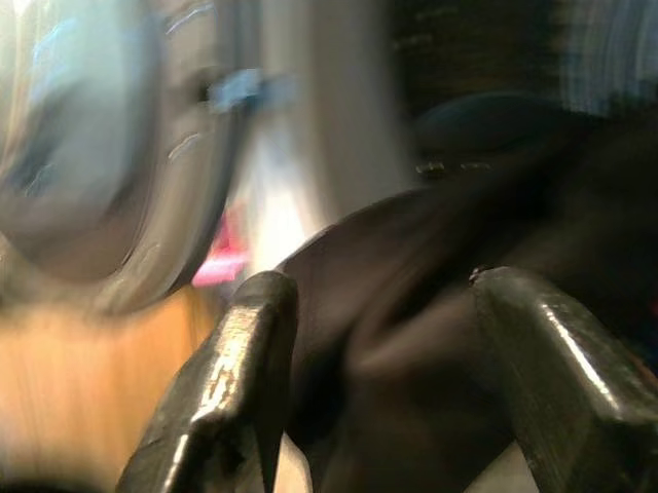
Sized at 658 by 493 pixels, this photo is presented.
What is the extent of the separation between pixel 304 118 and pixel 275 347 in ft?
0.61

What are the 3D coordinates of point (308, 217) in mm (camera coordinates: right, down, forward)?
(-12, -15, 243)

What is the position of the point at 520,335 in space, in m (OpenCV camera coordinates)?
(0.036, 0.018, 0.078)

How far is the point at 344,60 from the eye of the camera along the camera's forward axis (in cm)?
22.8

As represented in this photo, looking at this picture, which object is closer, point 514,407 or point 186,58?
point 514,407

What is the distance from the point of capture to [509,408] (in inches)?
3.38

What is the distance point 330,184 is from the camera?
23.3 centimetres

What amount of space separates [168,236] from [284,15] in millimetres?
151

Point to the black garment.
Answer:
[411, 358]

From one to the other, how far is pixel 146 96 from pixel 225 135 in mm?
54

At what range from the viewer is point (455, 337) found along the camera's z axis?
10.5cm

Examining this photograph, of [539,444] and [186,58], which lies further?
[186,58]

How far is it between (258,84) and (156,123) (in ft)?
0.23

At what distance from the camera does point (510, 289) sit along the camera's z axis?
0.273 ft

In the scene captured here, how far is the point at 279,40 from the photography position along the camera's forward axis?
8.95 inches

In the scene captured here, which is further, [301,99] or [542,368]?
[301,99]

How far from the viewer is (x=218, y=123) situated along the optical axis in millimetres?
240

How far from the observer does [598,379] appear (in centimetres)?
6.0
